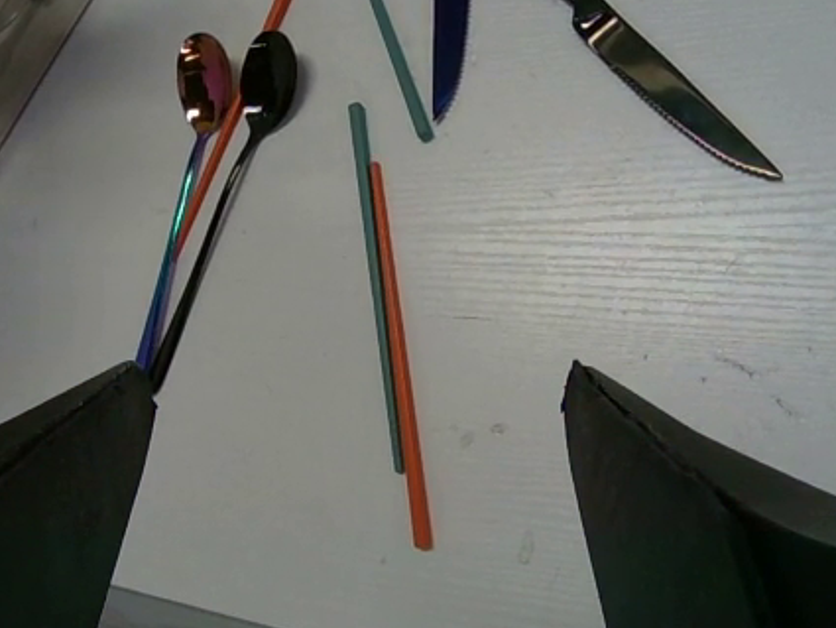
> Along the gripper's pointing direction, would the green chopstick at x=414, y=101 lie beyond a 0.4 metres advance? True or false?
False
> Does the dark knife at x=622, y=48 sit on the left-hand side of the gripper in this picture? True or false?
False
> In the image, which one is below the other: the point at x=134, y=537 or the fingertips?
The point at x=134, y=537
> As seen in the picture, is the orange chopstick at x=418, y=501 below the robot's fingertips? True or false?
True
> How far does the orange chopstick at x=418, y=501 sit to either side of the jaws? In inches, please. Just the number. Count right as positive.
+0.7
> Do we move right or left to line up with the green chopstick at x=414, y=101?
right
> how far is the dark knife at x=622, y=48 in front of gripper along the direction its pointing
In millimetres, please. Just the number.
222
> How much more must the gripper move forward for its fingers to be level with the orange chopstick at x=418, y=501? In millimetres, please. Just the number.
66
